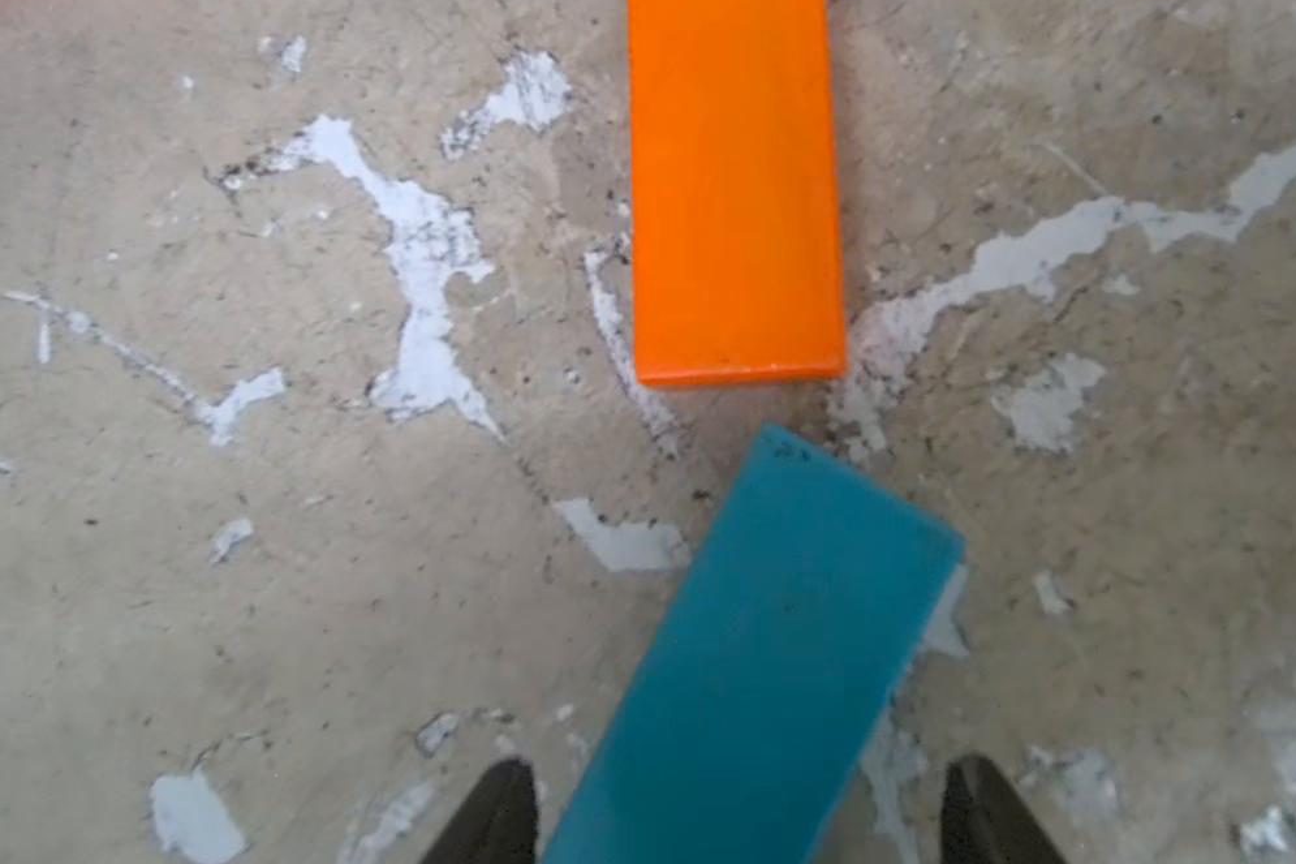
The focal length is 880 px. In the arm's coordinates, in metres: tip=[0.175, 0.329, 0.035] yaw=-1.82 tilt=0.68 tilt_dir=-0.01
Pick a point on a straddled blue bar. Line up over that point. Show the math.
Straddled blue bar: at (736, 751)
Spot straight below the gripper: (758, 772)
Offset right in the image ~ -0.003 m
Offset up in the image ~ 0.002 m
Image right, in the arm's axes = (cos(yaw), sin(yaw)) = (cos(-1.82), sin(-1.82)) = (-0.247, -0.969)
Image up, in the arm's axes = (-sin(yaw), cos(yaw)) = (0.969, -0.247)
Move = offset right * image right + offset up * image up = -0.003 * (-0.247, -0.969) + 0.002 * (0.969, -0.247) = (0.003, 0.002) m
New position = tip + move = (0.175, 0.329) + (0.003, 0.002) = (0.178, 0.331) m
Length of the move = sqrt(0.003**2 + 0.002**2) = 0.004 m
Lined up before the move (within 0.02 m)? 0.004 < 0.02, so yes
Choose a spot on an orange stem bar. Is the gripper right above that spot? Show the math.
Orange stem bar: at (730, 60)
Spot straight below the gripper: (758, 772)
Offset right in the image ~ -0.004 m
Offset up in the image ~ 0.088 m
Image right, in the arm's axes = (cos(yaw), sin(yaw)) = (cos(-1.82), sin(-1.82)) = (-0.247, -0.969)
Image up, in the arm's axes = (-sin(yaw), cos(yaw)) = (0.969, -0.247)
Move = offset right * image right + offset up * image up = -0.004 * (-0.247, -0.969) + 0.088 * (0.969, -0.247) = (0.086, -0.018) m
New position = tip + move = (0.175, 0.329) + (0.086, -0.018) = (0.261, 0.311) m
Length of the move = sqrt(0.086**2 + (-0.018)**2) = 0.088 m
Lined up (within 0.02 m)? 0.088 >= 0.02, so no
